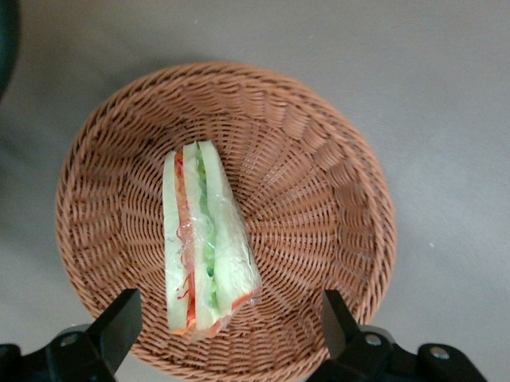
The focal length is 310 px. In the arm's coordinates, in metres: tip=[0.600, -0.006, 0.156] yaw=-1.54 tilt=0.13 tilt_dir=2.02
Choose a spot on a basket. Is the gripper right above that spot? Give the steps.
Basket: pixel (335, 183)
Spot straight below the gripper: (260, 218)
Error right in the image ≈ 0.068 m
Error up in the image ≈ 0.036 m
Image right, in the arm's axes = (cos(yaw), sin(yaw)) = (cos(-1.54), sin(-1.54)) = (0.031, -1.000)
Image up, in the arm's axes = (-sin(yaw), cos(yaw)) = (1.000, 0.031)
Move = error right * image right + error up * image up = 0.068 * (0.031, -1.000) + 0.036 * (1.000, 0.031) = (0.038, -0.067) m
Goal = tip + move = (0.600, -0.006) + (0.038, -0.067) = (0.638, -0.073) m
Distance to move = sqrt(0.038^2 + (-0.067)^2) = 0.077 m
Lined up (within 0.02 m)? 0.077 >= 0.02, so no
